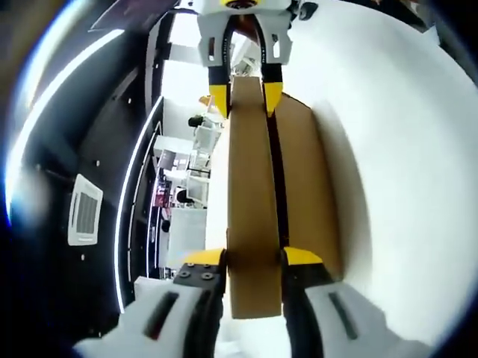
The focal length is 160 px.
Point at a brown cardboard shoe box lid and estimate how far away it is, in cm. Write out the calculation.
Location: (250, 186)
Edges: (228, 198), (275, 195)
Size in pixels = sqrt((275 - 228)**2 + (198 - 195)**2) = 47 px
Physical size ~ 4.0 cm
Depth = focal length * physical size / size in pixels = 160 * 4.0 / 47 = 13.6 cm
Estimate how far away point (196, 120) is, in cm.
326.3
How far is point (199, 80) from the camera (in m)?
4.374
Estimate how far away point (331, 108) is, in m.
0.215
